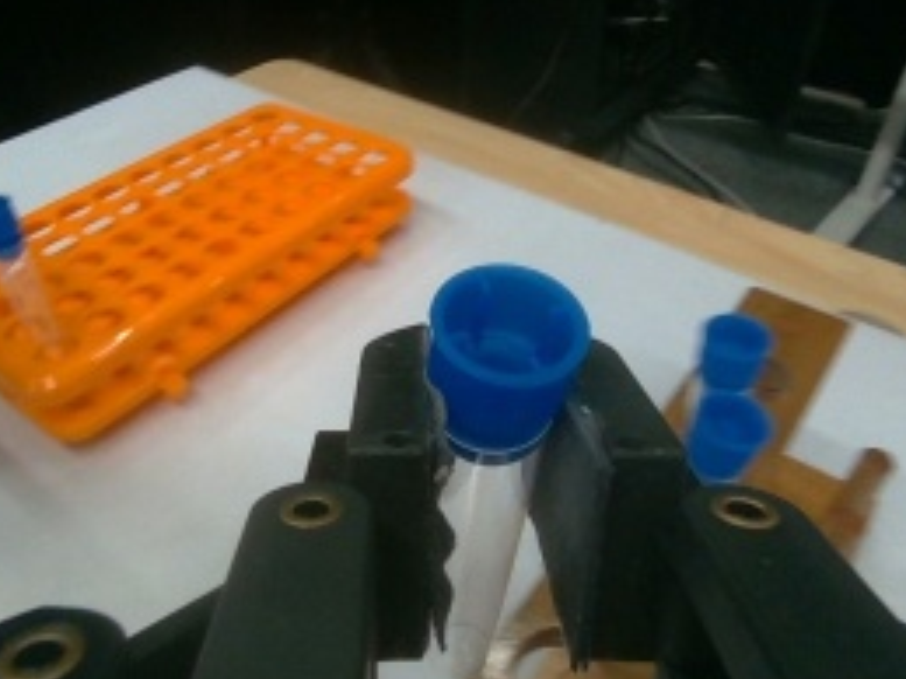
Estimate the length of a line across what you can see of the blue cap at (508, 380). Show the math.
Physical size ≈ 2.1 cm
Edge pixels: (508, 267), (508, 453)
Size in the image = 453 − 267 = 186 px
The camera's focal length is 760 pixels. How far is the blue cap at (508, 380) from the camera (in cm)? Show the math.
Distance = focal length × physical size / size in the image = 760 × 2.1 / 186 = 8.6 cm
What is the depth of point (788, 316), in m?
0.25
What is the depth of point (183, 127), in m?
0.57
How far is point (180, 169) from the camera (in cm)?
42.1
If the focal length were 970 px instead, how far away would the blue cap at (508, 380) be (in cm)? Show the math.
Distance = focal length × physical size / size in the image = 970 × 2.1 / 186 = 11.0 cm
